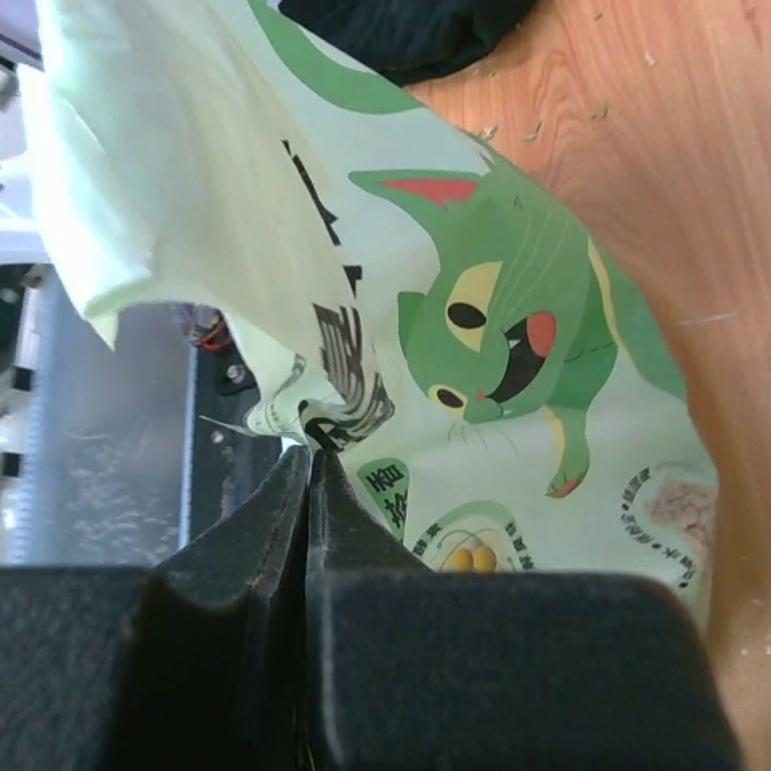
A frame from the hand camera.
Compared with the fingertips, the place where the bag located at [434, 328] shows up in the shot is higher.
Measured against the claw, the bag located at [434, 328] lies right.
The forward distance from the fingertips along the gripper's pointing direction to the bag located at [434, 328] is 4 cm.
